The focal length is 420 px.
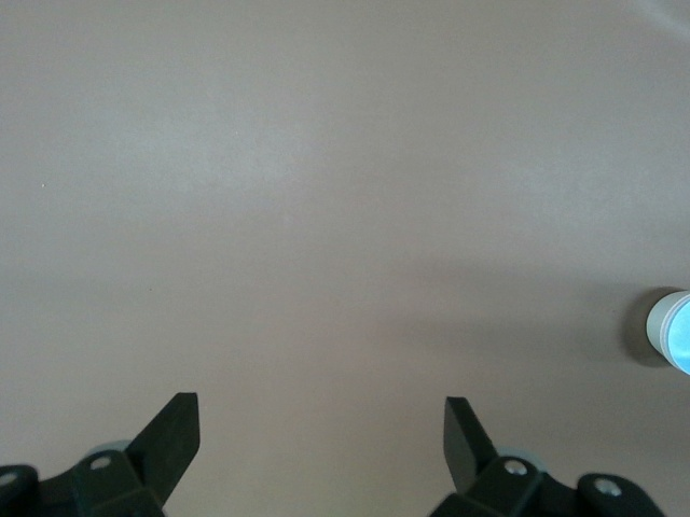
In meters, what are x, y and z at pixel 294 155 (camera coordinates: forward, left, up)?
(0.580, 0.074, 0.149)

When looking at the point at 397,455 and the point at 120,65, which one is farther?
the point at 397,455

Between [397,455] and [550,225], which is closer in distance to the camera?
[550,225]

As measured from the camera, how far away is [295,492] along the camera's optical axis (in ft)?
2.13

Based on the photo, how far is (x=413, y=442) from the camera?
634 millimetres

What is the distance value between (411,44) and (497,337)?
428 millimetres

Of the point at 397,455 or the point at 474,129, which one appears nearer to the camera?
the point at 474,129

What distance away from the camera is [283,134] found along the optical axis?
576 millimetres

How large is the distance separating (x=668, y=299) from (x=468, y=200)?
31.3 cm

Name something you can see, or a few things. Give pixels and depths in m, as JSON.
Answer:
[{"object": "white bowl", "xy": [654, 323], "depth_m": 0.576}]

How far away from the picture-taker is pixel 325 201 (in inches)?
23.14

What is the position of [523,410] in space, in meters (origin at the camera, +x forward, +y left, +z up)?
(0.624, -0.263, -0.222)

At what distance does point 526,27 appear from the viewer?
0.55 meters

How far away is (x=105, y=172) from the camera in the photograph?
58.7cm

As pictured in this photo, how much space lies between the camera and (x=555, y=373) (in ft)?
2.02

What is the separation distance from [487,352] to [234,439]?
1.332 feet

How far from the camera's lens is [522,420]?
0.63m

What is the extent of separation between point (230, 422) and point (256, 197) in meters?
0.34
